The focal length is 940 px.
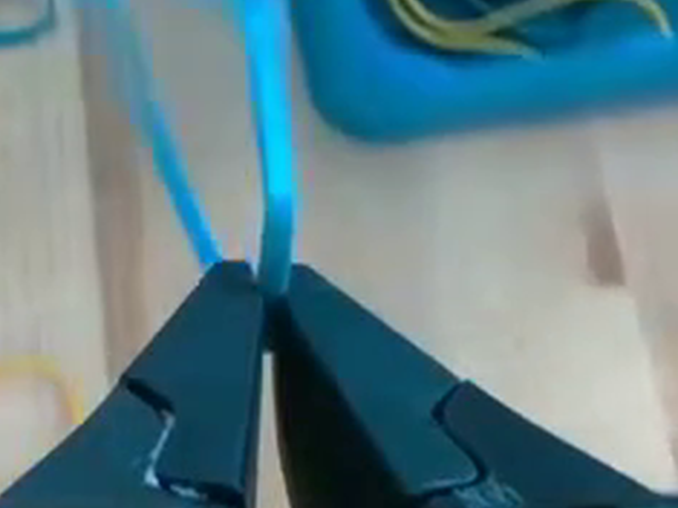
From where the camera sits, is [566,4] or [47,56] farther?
[566,4]

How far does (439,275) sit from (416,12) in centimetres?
6.7

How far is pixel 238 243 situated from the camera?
228 millimetres

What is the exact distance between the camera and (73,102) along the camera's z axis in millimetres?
226

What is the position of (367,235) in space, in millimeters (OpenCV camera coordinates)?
(6, -5, 237)

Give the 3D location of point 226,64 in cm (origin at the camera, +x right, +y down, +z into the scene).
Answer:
(-2.9, -4.8, 23.7)

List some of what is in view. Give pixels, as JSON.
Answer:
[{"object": "blurry blue band", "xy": [194, 131]}]

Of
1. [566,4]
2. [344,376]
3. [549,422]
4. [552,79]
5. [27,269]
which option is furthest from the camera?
[566,4]

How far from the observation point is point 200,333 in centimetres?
8.5

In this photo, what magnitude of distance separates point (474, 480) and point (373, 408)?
0.012 m

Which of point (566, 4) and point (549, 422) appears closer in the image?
point (549, 422)

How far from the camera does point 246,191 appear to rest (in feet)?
0.760

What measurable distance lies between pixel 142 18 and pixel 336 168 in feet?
0.207

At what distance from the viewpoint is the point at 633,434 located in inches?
9.50

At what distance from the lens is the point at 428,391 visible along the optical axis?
77 millimetres

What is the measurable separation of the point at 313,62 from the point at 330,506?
0.510 ft

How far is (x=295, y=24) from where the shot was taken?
239 millimetres

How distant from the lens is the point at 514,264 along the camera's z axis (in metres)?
0.244
